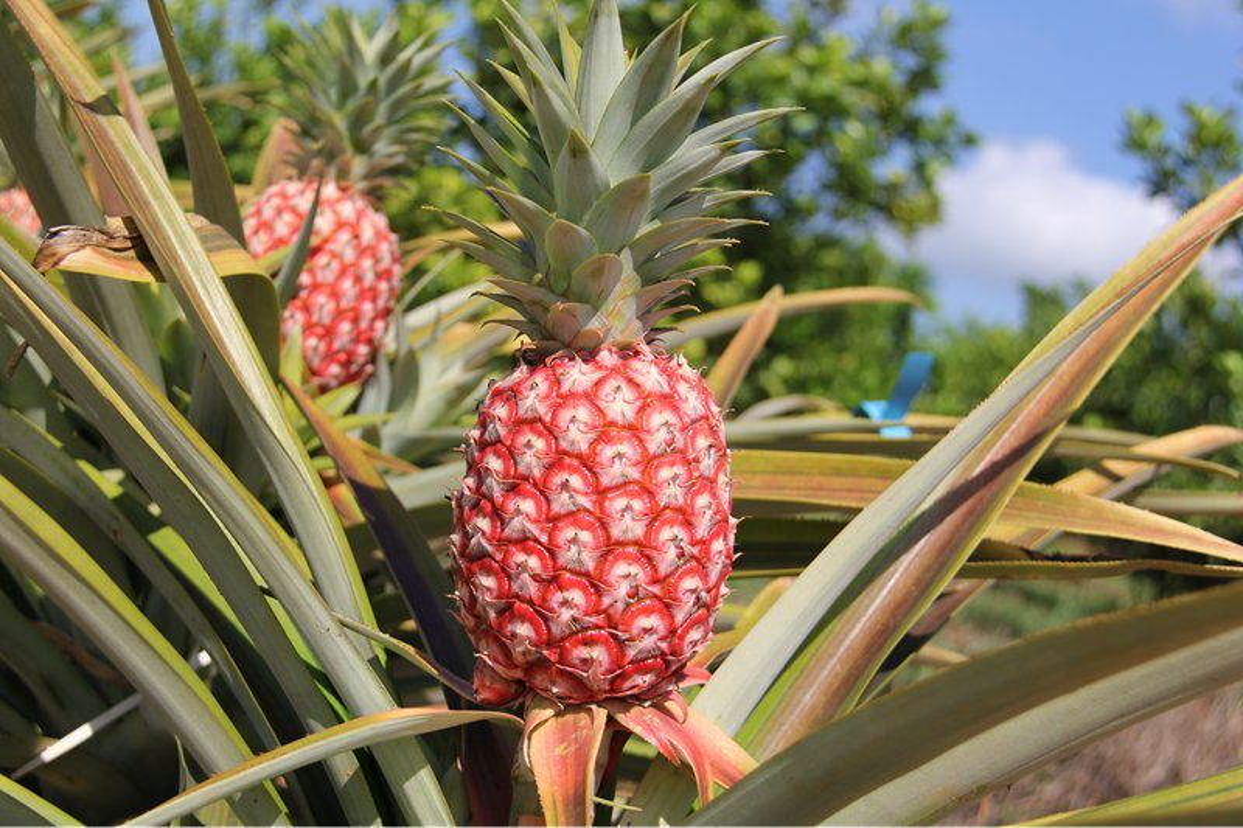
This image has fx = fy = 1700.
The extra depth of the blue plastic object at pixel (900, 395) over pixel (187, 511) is 0.296 m.
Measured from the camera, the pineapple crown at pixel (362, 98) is 1.139 m away.
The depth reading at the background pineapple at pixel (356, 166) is 1.156 m.
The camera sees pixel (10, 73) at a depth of 0.796 m.
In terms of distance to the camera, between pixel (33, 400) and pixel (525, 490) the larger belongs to pixel (33, 400).
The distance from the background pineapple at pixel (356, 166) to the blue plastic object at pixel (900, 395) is 0.397 m.
